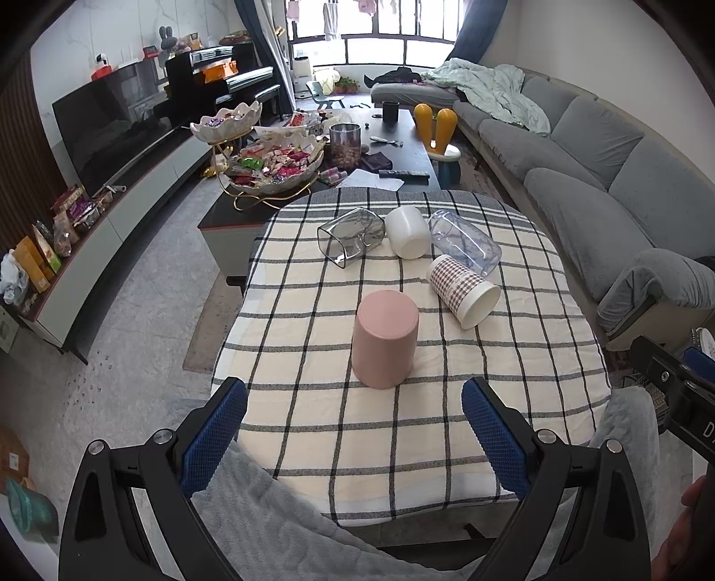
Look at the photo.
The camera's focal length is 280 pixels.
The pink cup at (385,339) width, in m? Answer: Around 0.063 metres, I'd say.
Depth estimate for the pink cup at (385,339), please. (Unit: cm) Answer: Somewhere near 23.9 centimetres.
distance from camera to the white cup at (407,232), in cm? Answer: About 40.1 centimetres.
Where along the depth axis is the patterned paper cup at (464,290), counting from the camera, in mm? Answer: It's about 328 millimetres away.
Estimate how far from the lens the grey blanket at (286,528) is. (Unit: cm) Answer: Approximately 20.3 centimetres.
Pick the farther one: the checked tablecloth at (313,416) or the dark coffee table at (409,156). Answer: The more distant is the dark coffee table.
